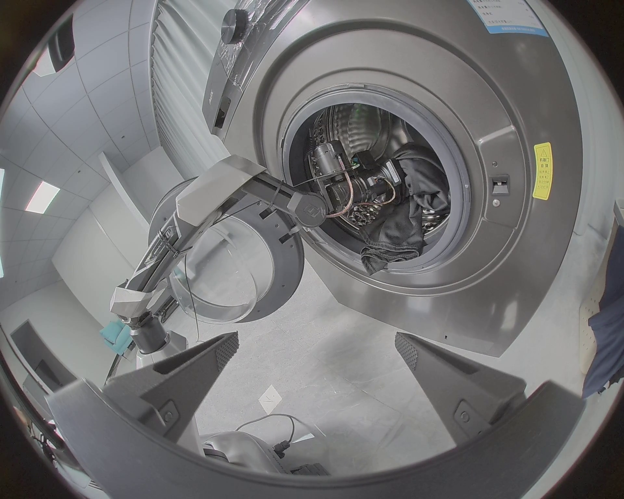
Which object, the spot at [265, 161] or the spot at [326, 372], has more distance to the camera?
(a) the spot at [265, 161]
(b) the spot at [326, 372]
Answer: b
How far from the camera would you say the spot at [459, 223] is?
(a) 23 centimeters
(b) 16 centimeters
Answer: b
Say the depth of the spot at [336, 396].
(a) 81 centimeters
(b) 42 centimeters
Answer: b
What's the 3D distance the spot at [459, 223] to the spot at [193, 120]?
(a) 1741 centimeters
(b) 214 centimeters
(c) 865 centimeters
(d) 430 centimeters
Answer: b
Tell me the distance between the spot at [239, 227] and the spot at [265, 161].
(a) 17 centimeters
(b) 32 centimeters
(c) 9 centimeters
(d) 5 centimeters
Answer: a
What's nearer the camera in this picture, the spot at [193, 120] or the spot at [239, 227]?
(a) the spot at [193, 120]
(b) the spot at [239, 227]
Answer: b
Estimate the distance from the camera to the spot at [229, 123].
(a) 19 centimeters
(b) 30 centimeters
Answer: b
